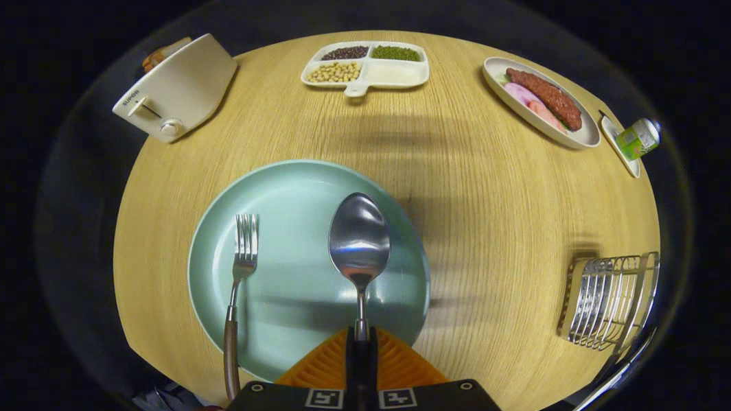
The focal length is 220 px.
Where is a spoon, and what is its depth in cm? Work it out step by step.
Position in the image: (360, 240)
Endpoints: (335, 266), (385, 266)
Apparent span = 385 - 335 = 50 px
Real span ≈ 3.2 cm
Distance from the camera = focal length * real span / apparent span = 220 * 3.2 / 50 = 14.1 cm
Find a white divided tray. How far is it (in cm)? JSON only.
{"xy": [357, 88], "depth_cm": 19.5}
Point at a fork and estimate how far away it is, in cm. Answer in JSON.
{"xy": [246, 260], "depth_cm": 18.8}
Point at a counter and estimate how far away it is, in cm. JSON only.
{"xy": [487, 230], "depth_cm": 18.1}
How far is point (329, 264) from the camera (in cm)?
18.4
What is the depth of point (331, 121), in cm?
21.8
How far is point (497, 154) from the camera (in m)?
0.191
